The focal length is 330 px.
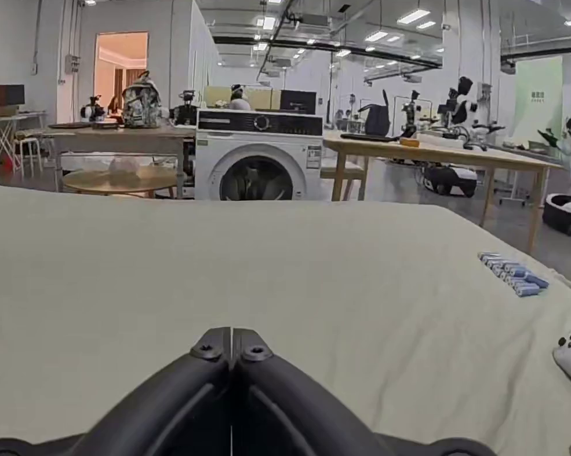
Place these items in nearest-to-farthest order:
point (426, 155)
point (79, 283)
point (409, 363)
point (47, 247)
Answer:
point (409, 363) → point (79, 283) → point (47, 247) → point (426, 155)

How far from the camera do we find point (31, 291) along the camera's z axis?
422 millimetres

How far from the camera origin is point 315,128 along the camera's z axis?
58.51 inches

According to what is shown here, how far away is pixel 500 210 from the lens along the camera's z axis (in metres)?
3.68

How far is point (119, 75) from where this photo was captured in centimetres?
588.5

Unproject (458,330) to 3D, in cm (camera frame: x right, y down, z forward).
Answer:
(27.5, 16.5, 46.7)

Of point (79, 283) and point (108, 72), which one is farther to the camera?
point (108, 72)

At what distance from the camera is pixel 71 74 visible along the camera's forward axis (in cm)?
499.5

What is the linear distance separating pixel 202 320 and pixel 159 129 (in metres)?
1.37

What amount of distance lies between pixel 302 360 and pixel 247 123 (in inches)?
48.07

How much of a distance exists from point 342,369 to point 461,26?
23.931ft

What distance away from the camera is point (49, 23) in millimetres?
4158

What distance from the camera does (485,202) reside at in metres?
2.54

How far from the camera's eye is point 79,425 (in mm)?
250

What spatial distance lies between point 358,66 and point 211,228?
27.520 feet

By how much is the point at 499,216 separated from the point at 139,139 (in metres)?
3.83

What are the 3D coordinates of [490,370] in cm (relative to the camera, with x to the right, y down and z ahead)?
(28.5, 19.9, 37.9)

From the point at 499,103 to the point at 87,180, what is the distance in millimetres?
7003

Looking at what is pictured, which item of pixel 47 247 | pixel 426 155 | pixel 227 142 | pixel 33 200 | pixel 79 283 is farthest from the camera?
pixel 426 155

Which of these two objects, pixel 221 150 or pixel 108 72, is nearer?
pixel 221 150

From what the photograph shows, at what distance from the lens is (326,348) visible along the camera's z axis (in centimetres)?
42.7

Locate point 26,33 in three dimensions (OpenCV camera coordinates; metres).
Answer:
(-4.775, -3.587, 4.068)

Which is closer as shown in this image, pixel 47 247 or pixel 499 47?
pixel 47 247
